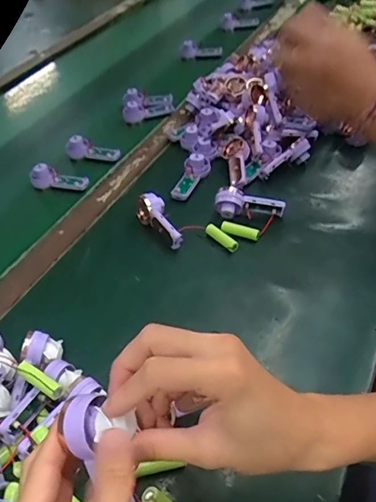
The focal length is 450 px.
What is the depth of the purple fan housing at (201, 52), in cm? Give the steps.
Edges: (180, 50), (222, 48)
Actual size ≈ 9.2 cm
Size in pixels = √((222 - 180)² + (50 - 48)²) = 42 px
Distance from the camera = focal length × actual size / size in pixels = 450 × 9.2 / 42 = 98.6 cm
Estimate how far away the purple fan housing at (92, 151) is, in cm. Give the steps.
Edges: (66, 142), (117, 161)
Actual size ≈ 8.8 cm
Size in pixels = √((117 - 66)² + (161 - 142)²) = 54 px
Distance from the camera = focal length × actual size / size in pixels = 450 × 8.8 / 54 = 73.3 cm
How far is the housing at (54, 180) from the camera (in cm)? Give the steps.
Edges: (29, 172), (85, 190)
Actual size ≈ 9.0 cm
Size in pixels = √((85 - 29)² + (190 - 172)²) = 59 px
Distance from the camera = focal length × actual size / size in pixels = 450 × 9.0 / 59 = 68.6 cm
